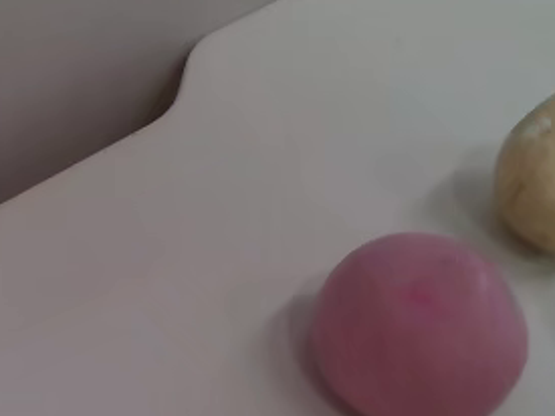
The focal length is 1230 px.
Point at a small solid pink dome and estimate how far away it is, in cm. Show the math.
Location: (420, 328)
Endpoints: (335, 271), (503, 397)
Size in the image = sqrt((503 - 335)^2 + (397 - 271)^2) = 210 px
Physical size: about 6.2 cm
Distance from the camera = focal length * physical size / size in the image = 1230 * 6.2 / 210 = 36.3 cm
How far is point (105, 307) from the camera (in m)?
0.390
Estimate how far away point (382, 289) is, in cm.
36.7
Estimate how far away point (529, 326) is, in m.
0.423
